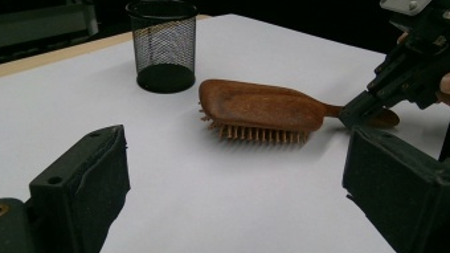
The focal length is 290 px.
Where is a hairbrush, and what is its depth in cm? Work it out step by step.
Location: (262, 109)
Endpoints: (200, 105), (322, 121)
Size in pixels = √((322 - 200)² + (121 - 105)²) = 123 px
Physical size ≈ 12.8 cm
Distance from the camera = focal length × physical size / size in pixels = 290 × 12.8 / 123 = 30.2 cm
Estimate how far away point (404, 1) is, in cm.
25.7
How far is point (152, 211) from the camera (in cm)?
23.5
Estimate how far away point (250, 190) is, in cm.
26.1
